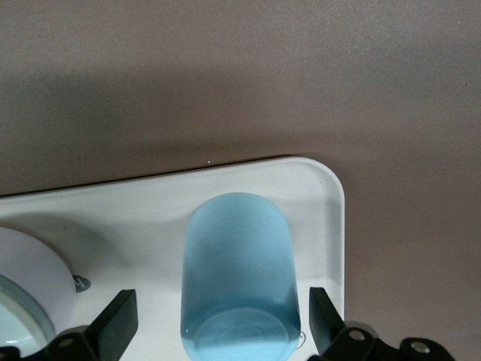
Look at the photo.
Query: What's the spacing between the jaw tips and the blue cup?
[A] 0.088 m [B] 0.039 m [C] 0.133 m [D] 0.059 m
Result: [B]
